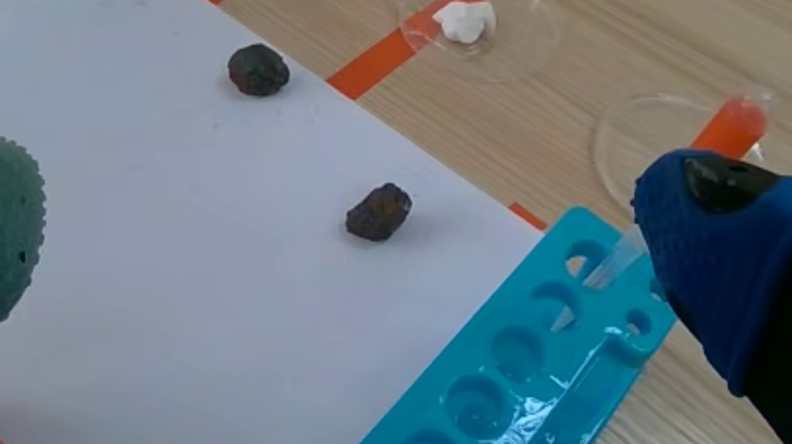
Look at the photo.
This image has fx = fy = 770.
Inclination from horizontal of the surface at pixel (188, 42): 0 degrees
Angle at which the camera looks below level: 55 degrees
